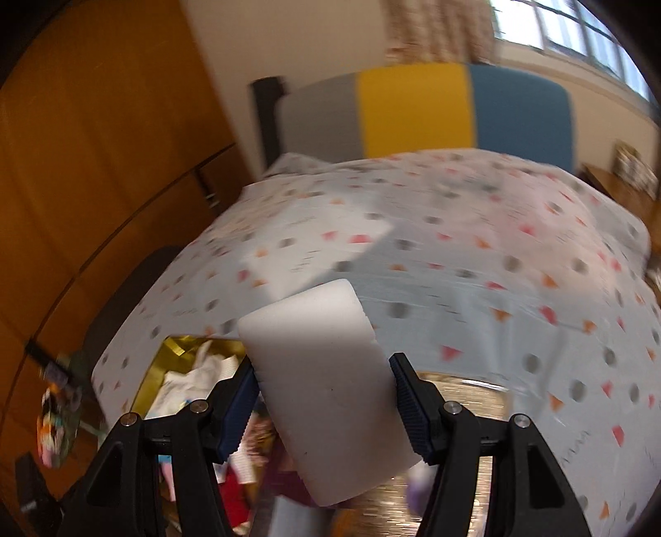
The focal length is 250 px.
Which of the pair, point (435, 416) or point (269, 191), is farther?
point (269, 191)

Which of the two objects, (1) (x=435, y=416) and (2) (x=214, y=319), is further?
(2) (x=214, y=319)

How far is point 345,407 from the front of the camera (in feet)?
0.325

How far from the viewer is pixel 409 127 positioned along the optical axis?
66.0 centimetres

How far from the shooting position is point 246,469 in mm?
245

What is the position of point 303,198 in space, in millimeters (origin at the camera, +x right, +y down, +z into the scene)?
(-51, -224, 601)

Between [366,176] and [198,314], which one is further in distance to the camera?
[366,176]

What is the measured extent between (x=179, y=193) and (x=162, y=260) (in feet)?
1.565

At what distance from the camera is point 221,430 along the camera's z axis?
0.068 meters

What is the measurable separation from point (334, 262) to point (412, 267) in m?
0.145

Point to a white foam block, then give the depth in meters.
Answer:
[326, 388], 0.101 meters

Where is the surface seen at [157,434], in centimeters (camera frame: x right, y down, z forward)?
(-5.7, 5.0, 6.2)

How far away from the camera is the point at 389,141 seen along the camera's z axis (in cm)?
72.1

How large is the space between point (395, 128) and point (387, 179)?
0.704 feet

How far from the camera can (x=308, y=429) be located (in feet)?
0.315

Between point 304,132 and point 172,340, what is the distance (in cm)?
86.0

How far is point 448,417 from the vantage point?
0.229 feet

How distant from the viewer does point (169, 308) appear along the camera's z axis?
1.767 ft
